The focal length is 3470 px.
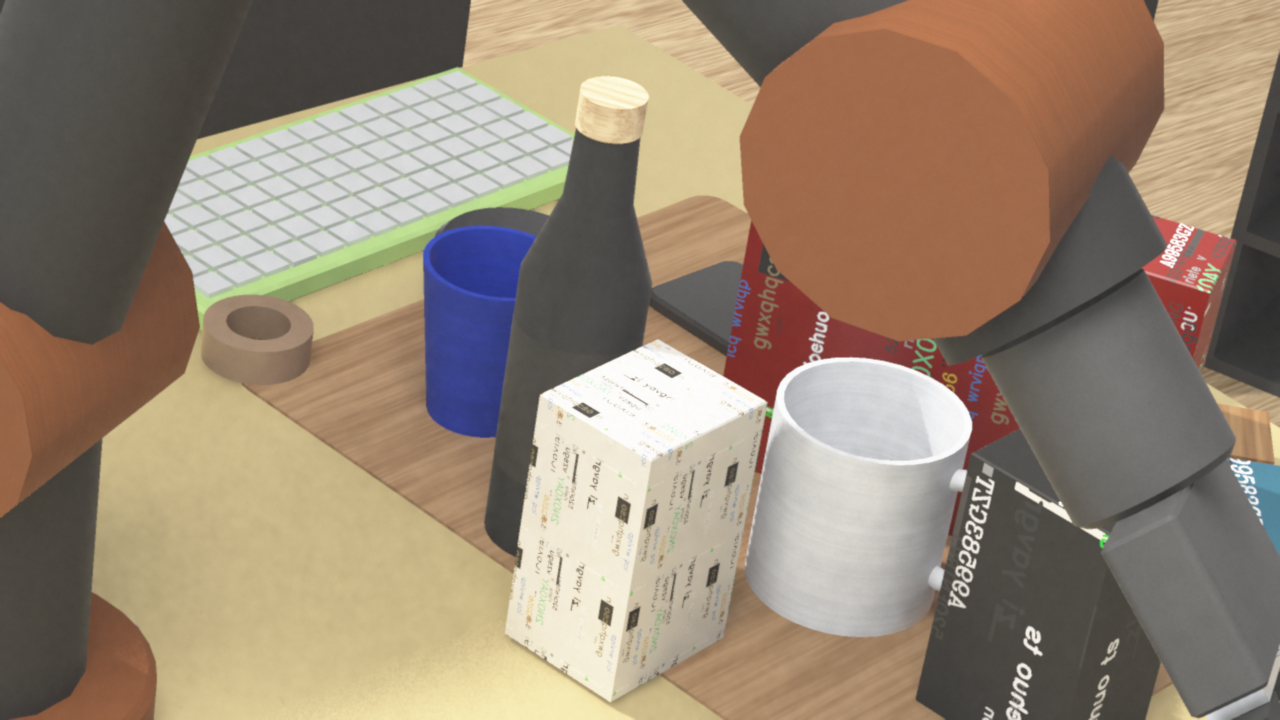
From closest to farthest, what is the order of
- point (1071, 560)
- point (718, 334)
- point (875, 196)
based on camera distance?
point (875, 196) → point (1071, 560) → point (718, 334)

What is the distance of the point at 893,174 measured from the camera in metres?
1.112

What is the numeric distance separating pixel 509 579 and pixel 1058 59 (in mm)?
552

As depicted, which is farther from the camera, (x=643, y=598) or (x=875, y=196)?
(x=643, y=598)

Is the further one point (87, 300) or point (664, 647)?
point (664, 647)

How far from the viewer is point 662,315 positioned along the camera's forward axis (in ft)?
5.946

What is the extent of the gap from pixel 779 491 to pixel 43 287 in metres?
0.416

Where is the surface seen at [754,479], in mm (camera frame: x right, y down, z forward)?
(56, 58, 1690)

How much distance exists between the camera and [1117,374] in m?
1.135

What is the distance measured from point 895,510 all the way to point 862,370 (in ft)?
0.290

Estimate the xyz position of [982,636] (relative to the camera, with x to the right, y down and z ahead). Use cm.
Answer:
(14.9, 12.0, 151.2)

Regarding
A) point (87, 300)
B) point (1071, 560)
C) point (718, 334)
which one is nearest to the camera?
point (87, 300)

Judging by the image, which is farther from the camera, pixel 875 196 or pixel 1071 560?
pixel 1071 560

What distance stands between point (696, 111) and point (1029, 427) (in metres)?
0.889

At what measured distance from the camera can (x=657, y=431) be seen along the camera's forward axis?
4.831ft

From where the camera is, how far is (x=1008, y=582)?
4.893ft

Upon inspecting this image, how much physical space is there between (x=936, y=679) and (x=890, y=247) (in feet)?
1.490

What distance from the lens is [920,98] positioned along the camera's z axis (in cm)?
109.6

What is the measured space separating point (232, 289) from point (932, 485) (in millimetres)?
399

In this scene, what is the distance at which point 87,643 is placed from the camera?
1.425m

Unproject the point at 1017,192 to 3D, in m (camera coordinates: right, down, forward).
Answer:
(0.119, -0.053, 1.095)

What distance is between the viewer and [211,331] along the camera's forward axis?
1.700 meters

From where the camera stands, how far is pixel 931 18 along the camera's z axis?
3.617 feet
